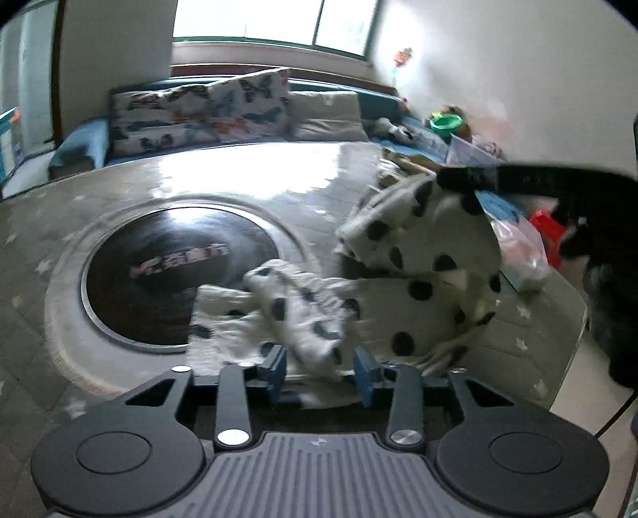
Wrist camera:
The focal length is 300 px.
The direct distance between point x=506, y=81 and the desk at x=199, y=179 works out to 2265 mm.
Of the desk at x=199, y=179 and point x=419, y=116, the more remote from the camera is point x=419, y=116.
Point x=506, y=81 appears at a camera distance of 1469 mm.
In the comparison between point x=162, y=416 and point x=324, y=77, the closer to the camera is point x=162, y=416.
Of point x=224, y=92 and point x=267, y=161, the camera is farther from point x=224, y=92.
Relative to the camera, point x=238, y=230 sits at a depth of 354 mm.
